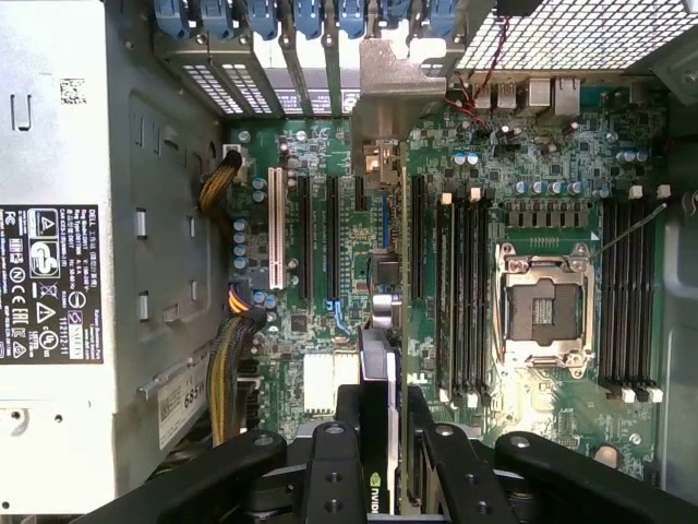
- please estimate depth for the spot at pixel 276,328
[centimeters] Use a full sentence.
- The spot at pixel 276,328 sits 32.0cm from the camera.
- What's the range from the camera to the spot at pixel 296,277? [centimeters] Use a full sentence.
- The distance from the camera to the spot at pixel 296,277 is 31.7cm.
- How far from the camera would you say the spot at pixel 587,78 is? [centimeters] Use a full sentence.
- In this image, the depth of the spot at pixel 587,78 is roughly 28.4cm.
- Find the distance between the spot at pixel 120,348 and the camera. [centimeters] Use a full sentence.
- The z-distance from the camera to the spot at pixel 120,348 is 18.0cm.
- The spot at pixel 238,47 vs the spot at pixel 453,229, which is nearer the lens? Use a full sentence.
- Between the spot at pixel 238,47 and the spot at pixel 453,229, the one more in the foreground is the spot at pixel 238,47.
